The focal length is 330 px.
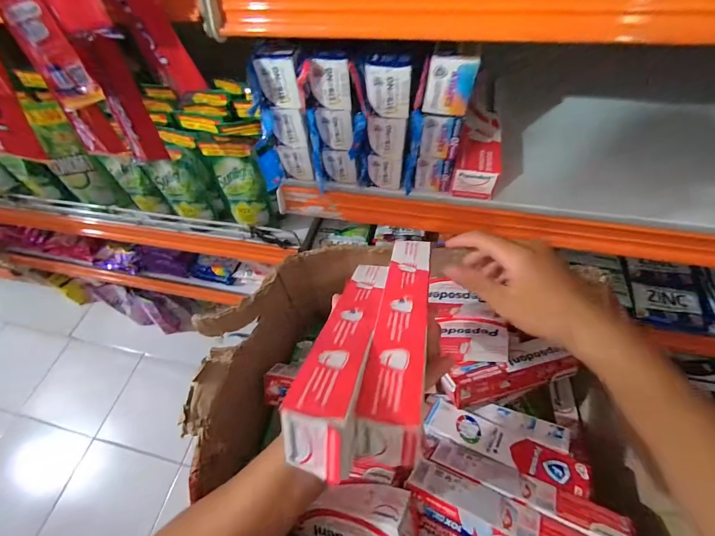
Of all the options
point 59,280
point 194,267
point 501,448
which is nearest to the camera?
point 501,448

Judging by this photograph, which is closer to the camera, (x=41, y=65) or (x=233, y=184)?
(x=41, y=65)

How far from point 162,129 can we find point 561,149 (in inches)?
26.82

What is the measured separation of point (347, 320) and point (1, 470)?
60.47 inches

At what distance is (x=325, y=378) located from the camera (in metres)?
0.194

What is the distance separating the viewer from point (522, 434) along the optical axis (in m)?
0.359

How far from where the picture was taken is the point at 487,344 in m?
0.409

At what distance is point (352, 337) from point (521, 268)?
152 mm

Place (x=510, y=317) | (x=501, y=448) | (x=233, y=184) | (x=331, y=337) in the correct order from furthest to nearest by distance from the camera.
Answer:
(x=233, y=184), (x=501, y=448), (x=510, y=317), (x=331, y=337)

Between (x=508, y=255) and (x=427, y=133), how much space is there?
138 mm

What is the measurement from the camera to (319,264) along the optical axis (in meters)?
0.443

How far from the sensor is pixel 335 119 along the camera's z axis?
324mm

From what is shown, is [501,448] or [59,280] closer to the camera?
[501,448]

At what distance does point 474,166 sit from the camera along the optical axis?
0.336m

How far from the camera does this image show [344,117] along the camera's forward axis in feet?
1.056

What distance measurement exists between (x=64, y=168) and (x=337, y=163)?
0.476 meters

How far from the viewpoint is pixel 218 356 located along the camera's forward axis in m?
0.394

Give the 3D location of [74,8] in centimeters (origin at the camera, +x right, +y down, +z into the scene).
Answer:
(-17.5, -16.1, 20.4)

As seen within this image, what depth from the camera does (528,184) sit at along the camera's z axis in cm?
68.4

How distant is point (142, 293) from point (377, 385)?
0.940m

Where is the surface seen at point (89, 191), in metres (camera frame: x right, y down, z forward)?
(-0.460, -0.131, 0.565)

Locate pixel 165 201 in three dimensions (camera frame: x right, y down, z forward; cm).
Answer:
(-30.8, -10.7, 52.7)
